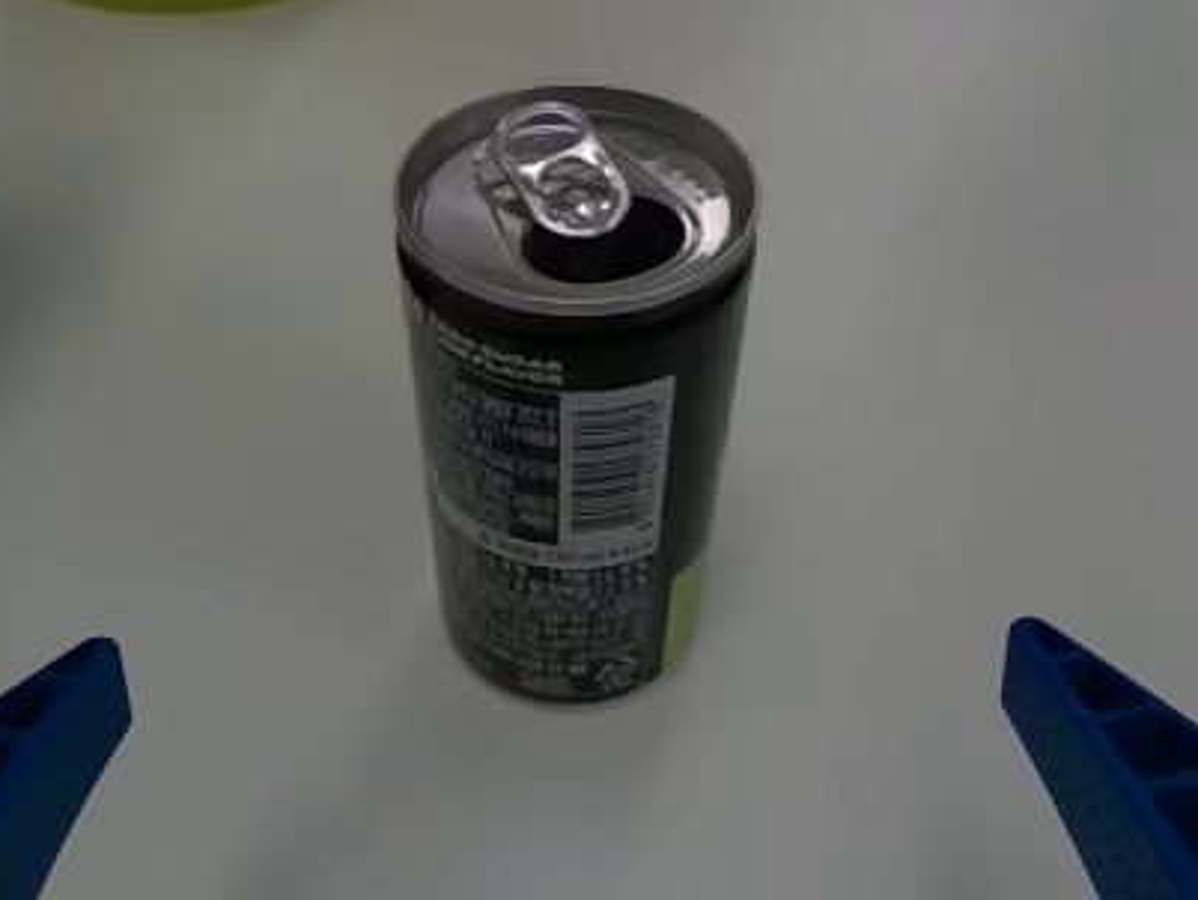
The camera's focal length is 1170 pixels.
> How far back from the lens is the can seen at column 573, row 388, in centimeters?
16.1 cm
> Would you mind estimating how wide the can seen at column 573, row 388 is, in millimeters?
48 mm
